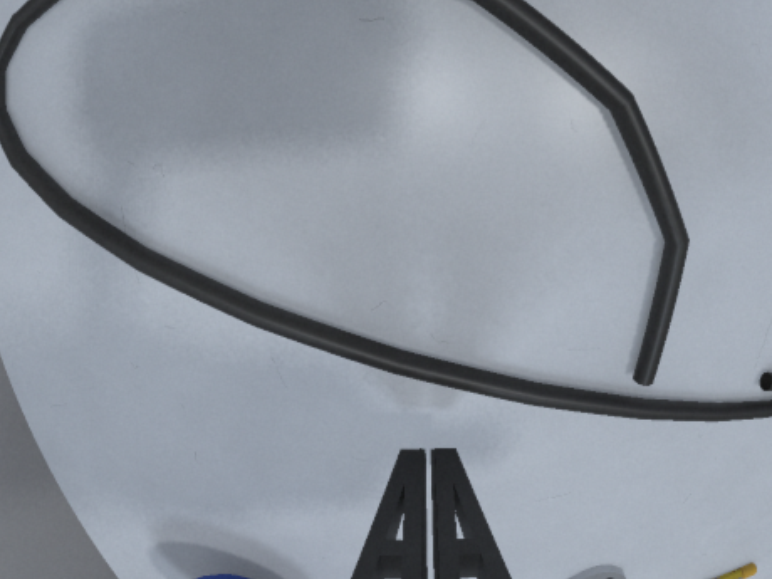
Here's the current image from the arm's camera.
Operator: Along the approach vector, what's the offset from the TCP to the surface at (x=509, y=78)? Roughly is fine.
Robot: 13mm
Operator: Calculate the tool-frame translation, excluding approach, that aligns the gripper with the surface at (x=509, y=78). Roughly is fine.
Robot: right by 15mm and up by 77mm
Operator: Which lies nearer to the arm's fingertips, the surface at (x=215, y=146) or the surface at (x=615, y=279)?
Robot: the surface at (x=615, y=279)
